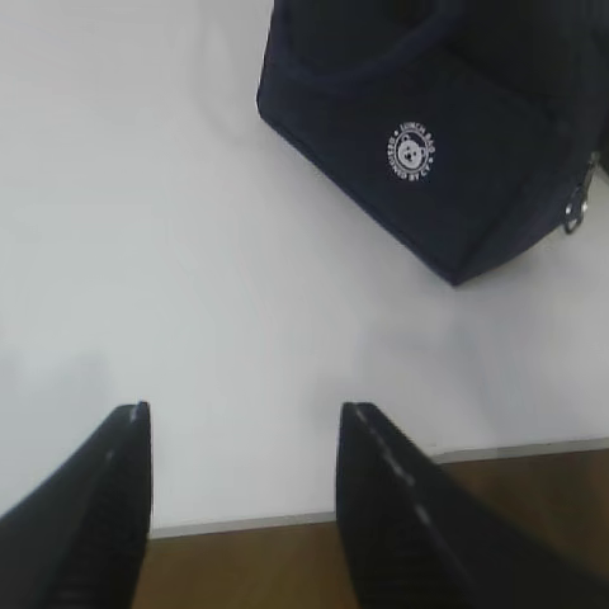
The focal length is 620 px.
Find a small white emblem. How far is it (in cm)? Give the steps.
Pixel: (412, 149)
Edge pixels: (411, 122), (411, 180)
Size in pixels = 180 − 122 = 58 px
Physical size ≈ 3.4 cm
Depth = focal length × physical size ÷ size in pixels = 620 × 3.4 ÷ 58 = 36.3 cm
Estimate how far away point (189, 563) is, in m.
0.275
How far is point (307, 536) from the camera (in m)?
0.285
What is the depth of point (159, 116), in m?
0.463
